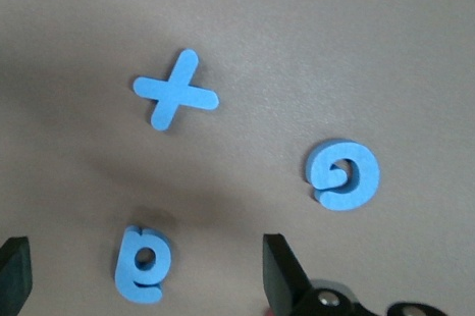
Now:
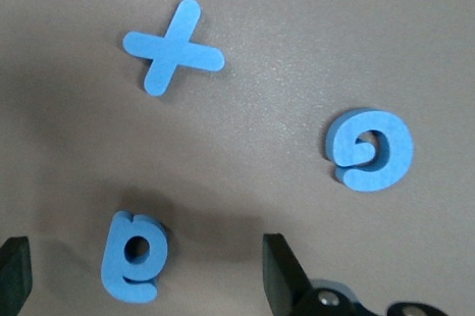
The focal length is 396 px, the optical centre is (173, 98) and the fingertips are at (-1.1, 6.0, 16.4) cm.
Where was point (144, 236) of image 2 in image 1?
[151, 247]
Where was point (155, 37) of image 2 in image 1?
[160, 81]
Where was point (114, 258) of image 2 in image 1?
[126, 265]
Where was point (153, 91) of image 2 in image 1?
[159, 126]
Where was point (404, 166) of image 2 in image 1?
[372, 189]
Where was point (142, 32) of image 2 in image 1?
[149, 77]
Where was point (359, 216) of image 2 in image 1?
[334, 231]
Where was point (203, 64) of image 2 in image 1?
[200, 104]
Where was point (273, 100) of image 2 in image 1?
[261, 132]
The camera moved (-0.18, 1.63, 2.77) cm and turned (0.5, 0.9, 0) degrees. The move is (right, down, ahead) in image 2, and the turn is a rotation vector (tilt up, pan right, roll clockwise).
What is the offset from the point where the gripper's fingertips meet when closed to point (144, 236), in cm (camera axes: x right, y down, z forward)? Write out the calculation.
In image 1: (151, 247)
Lens distortion: small
Without the rotation = (151, 247) rotated by (-0.5, -0.9, 0) degrees = (145, 251)
Shift in y = 251 - 236 = 15 px
Pixels from centre = 251 - 98 = 153 px
Depth = (focal length * move down - pixels from centre * move ahead) / shift = (396 * 1.63 - 153 * 2.77) / 15 = (645.48 - 423.81) / 15 = 221.67 / 15 = 14.8 cm
Right of the camera = (x - centre x) * depth / focal length = (144 - 173) * 14.8 / 396 = -1.1 cm
Down from the camera = (y - centre y) * depth / focal length = (236 - 98) * 14.8 / 396 = 5.2 cm
From the fingertips = (right, down, depth) - fingertips = (-1.1, 5.2, 14.8) - (-1.1, 6.0, 16.4) = (0.0, -0.8, -1.6) cm
Between the fingers? maybe
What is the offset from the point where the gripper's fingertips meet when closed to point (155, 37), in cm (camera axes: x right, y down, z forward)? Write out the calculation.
In image 1: (160, 81)
Lens distortion: small
Without the rotation = (160, 81) rotated by (-0.5, -0.9, 0) degrees = (154, 84)
Shift in y = 84 - 37 = 47 px
Pixels from centre = 84 - 98 = -14 px
Depth = (focal length * move down - pixels from centre * move ahead) / shift = (396 * 1.63 - (-14) * 2.77) / 47 = (645.48 - (-38.78)) / 47 = 684.26 / 47 = 14.6 cm
Right of the camera = (x - centre x) * depth / focal length = (155 - 173) * 14.6 / 396 = -0.7 cm
Down from the camera = (y - centre y) * depth / focal length = (37 - 98) * 14.6 / 396 = -2.2 cm
From the fingertips = (right, down, depth) - fingertips = (-0.7, -2.2, 14.6) - (-1.1, 6.0, 16.4) = (0.4, -8.2, -1.8) cm
Between the fingers? no
